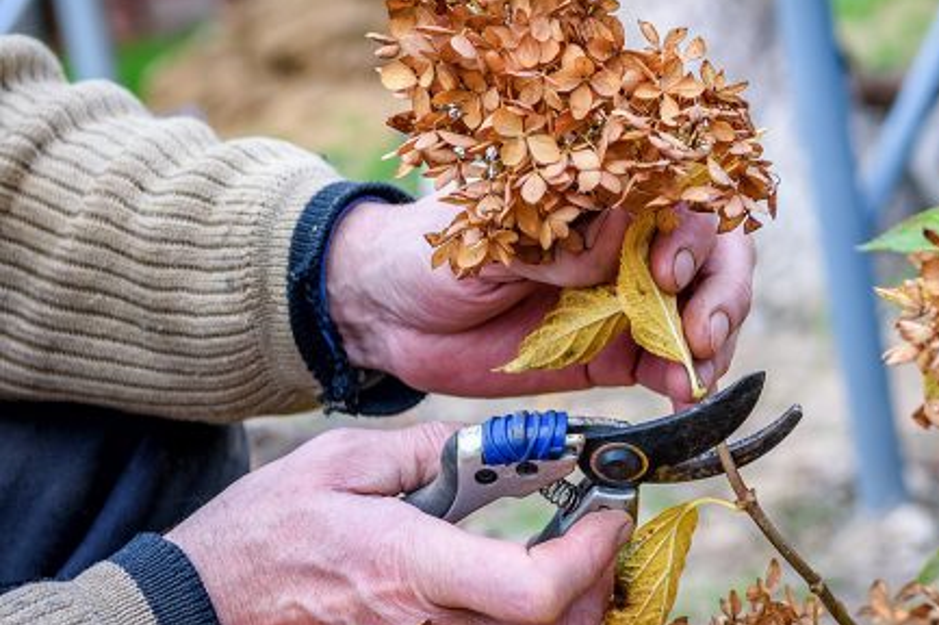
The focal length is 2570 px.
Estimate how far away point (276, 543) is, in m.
1.073
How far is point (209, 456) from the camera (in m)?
1.371
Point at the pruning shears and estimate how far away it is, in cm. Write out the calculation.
Location: (593, 456)
Edges: (406, 495), (796, 422)
Span in the image = sqrt((796 - 406)^2 + (495 - 422)^2) = 397 px
Actual span ≈ 15.8 cm
Depth = focal length * actual span / span in the image = 2570 * 15.8 / 397 = 102.3 cm
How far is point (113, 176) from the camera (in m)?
1.255
